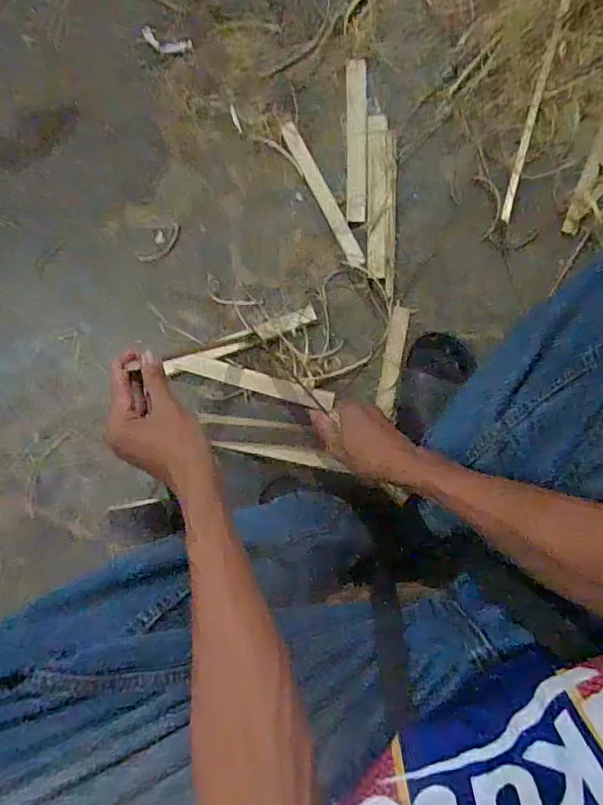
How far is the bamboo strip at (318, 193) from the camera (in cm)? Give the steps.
Edge pixels: (283, 122), (361, 269)
Real size ≈ 22.7 cm
Size in the image = √((361 − 283)² + (269 − 122)²) = 166 px
Focal length ≈ 480 px
Distance from the camera = focal length × real size / size in the image = 480 × 22.7 / 166 = 65.6 cm
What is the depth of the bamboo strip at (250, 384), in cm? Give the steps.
Edge pixels: (173, 359), (333, 403)
Real size ≈ 22.2 cm
Size in the image = √((333 − 173)² + (403 − 359)²) = 166 px
Distance from the camera = focal length × real size / size in the image = 480 × 22.2 / 166 = 64.2 cm
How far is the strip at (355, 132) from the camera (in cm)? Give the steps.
Edge pixels: (356, 59), (355, 223)
Real size ≈ 22.3 cm
Size in the image = √((356 − 355)² + (223 − 59)²) = 164 px
Distance from the camera = focal length × real size / size in the image = 480 × 22.3 / 164 = 65.3 cm
